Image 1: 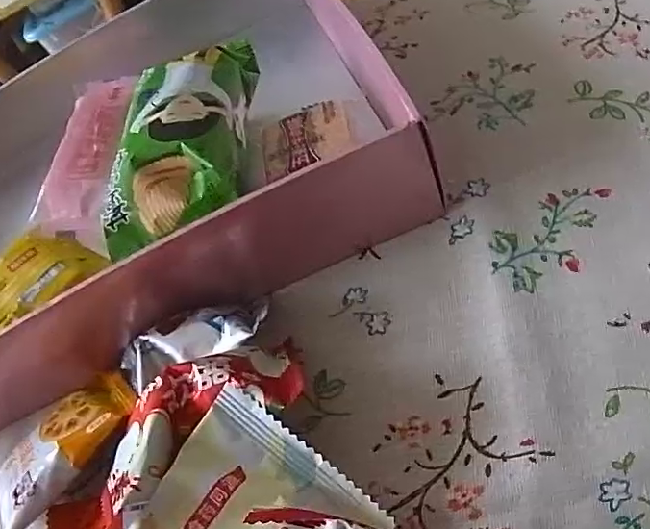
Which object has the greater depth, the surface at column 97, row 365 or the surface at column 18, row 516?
The surface at column 97, row 365
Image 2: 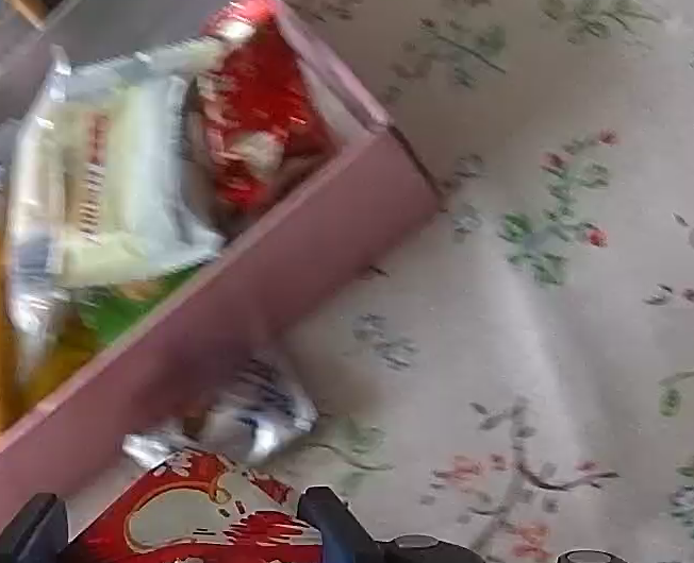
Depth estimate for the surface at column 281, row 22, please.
About 265 mm
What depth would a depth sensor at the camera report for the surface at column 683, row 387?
About 193 mm
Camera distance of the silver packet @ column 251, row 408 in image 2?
About 237 mm
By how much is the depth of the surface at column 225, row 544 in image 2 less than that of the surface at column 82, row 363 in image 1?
141 mm
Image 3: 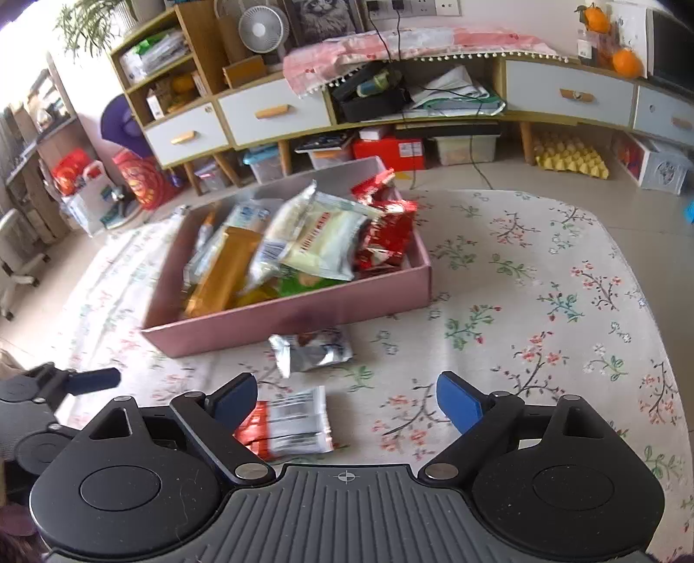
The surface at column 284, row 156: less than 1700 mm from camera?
Yep
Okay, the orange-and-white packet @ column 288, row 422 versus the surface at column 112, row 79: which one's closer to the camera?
The orange-and-white packet @ column 288, row 422
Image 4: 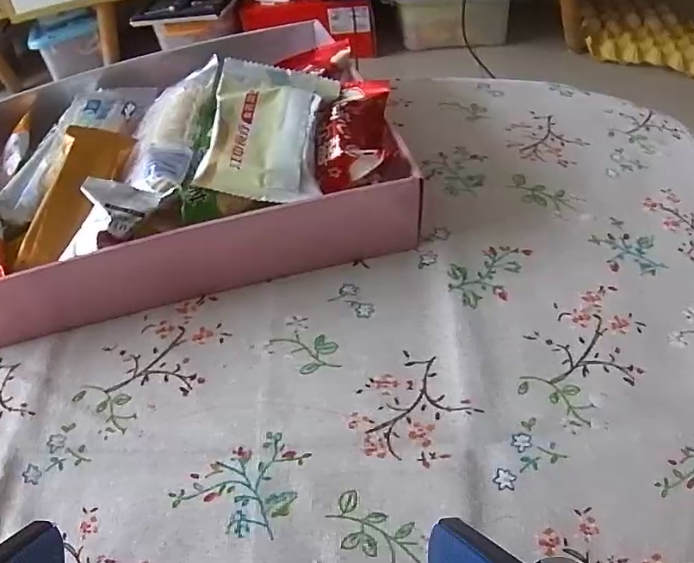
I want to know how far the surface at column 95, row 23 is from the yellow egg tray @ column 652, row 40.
About 1059 mm
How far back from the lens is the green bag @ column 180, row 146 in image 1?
About 268 mm
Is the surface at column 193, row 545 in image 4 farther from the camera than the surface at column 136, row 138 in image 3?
Nope
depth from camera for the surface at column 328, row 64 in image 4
About 376 mm
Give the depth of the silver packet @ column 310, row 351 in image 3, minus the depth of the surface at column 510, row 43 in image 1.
-72 mm
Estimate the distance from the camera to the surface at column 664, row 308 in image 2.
About 205 mm
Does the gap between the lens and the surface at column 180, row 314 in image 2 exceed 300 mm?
Nope
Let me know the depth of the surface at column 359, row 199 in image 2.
About 233 mm
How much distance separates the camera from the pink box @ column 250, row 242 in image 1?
About 246 mm
